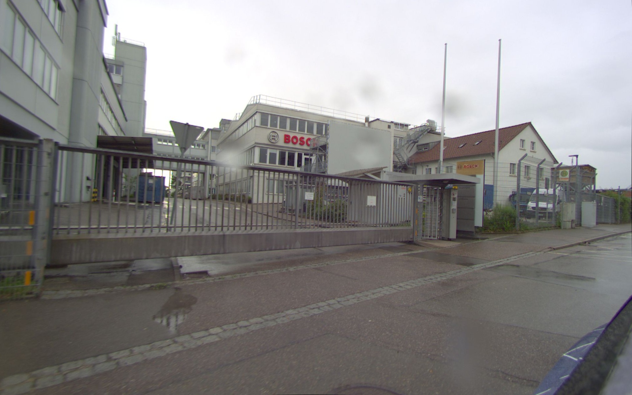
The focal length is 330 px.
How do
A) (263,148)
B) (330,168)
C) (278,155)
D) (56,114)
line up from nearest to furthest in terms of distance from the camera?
(56,114), (330,168), (263,148), (278,155)

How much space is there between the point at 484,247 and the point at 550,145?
3905 cm

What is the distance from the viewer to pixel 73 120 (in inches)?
820

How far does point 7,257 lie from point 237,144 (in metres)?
45.0

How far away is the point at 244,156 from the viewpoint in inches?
1768

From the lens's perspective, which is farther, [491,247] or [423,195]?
[423,195]

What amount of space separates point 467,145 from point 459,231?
3342cm

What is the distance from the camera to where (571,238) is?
1330 cm

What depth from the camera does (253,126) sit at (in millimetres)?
41762

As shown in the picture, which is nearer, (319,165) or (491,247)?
(491,247)

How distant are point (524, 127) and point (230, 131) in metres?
41.6

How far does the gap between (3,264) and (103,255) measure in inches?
52.7

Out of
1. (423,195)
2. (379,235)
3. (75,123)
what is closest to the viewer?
(379,235)

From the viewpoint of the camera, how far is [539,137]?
40.2 m

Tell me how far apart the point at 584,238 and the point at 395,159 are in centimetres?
3703

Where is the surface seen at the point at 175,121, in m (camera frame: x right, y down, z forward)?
(-3.39, -1.72, 8.15)

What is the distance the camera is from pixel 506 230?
1491 centimetres

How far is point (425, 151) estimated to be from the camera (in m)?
50.9

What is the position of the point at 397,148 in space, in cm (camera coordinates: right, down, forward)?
(1302, -662, 4988)

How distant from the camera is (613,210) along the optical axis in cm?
2610

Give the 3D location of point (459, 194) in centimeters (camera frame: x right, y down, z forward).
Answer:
(584, 1, 1295)

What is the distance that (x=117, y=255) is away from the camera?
6.11 m

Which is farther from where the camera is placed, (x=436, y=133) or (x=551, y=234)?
(x=436, y=133)
